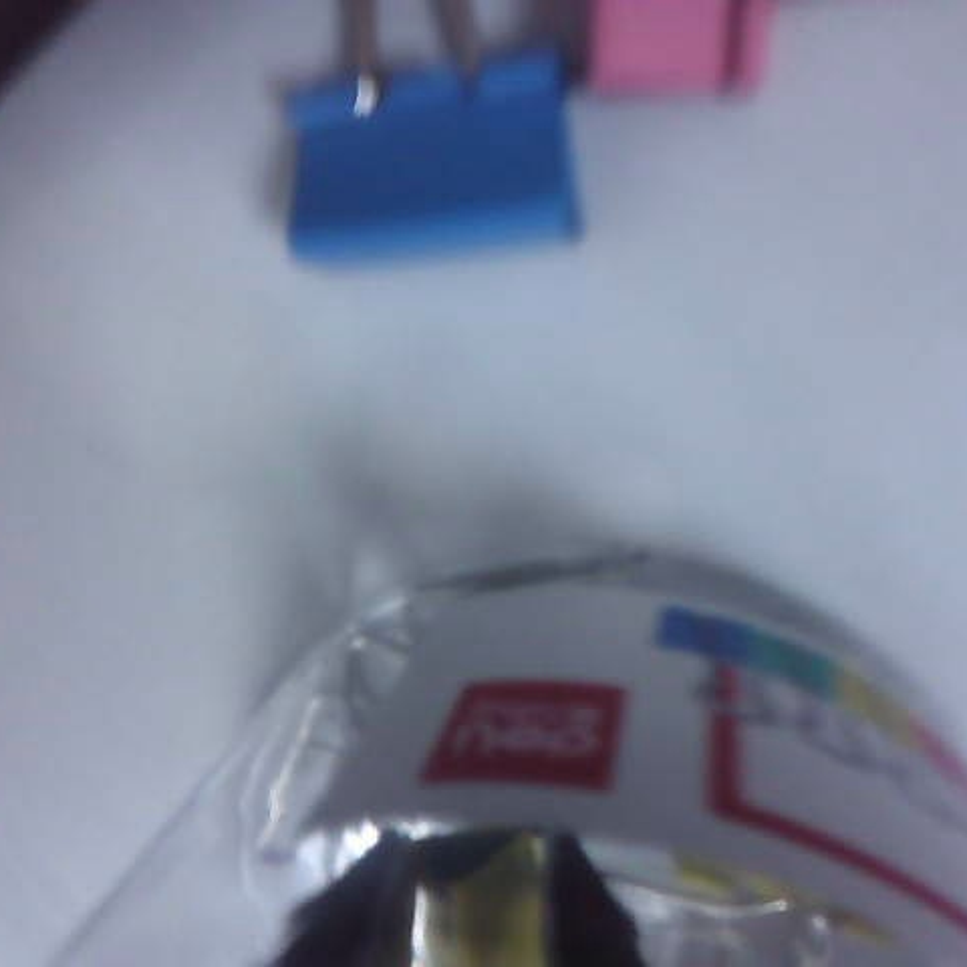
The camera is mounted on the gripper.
Input: If the pink clip at (649, 45)'s image x-coordinate (increasing rightward) were mistakenly reported using the blue clip at (426, 160)'s, would the value be too small or too large? Return JSON.
Output: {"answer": "too small"}
Input: The arm must reach the pink clip at (649, 45), starting from the blue clip at (426, 160); which direction across the image is that, left or right? Return JSON.
Output: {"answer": "right"}
